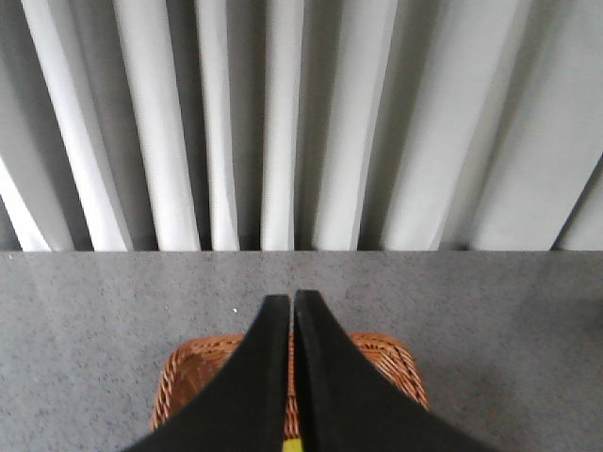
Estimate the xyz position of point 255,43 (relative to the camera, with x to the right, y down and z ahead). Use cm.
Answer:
(-5.2, -18.1, 51.9)

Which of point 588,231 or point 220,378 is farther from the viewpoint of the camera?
point 588,231

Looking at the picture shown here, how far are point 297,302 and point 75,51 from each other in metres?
0.49

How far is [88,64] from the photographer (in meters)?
0.52

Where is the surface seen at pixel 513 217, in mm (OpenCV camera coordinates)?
(304, 18, 668)

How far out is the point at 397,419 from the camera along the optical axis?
0.06 meters

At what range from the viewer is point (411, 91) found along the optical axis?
1.809 feet

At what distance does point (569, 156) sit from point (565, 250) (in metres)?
0.18

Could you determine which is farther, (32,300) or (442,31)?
(32,300)

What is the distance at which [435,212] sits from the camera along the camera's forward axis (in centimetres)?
63.4

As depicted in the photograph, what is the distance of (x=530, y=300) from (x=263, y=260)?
373 millimetres

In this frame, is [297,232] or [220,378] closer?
[220,378]

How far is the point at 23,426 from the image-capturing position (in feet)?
1.51

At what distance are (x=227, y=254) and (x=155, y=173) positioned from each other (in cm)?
15.4

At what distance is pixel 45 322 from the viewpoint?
56.1 cm

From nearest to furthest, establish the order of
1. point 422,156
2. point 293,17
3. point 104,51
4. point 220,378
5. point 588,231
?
1. point 220,378
2. point 293,17
3. point 104,51
4. point 422,156
5. point 588,231

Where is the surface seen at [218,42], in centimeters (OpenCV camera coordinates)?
(-8.8, -17.1, 48.7)

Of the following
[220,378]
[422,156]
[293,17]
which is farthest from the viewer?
[422,156]

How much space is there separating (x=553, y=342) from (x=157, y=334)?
0.49 meters

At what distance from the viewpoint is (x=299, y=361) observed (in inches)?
3.78

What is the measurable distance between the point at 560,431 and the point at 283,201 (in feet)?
1.33

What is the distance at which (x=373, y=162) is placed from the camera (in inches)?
24.37

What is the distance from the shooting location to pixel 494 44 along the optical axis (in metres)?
0.49
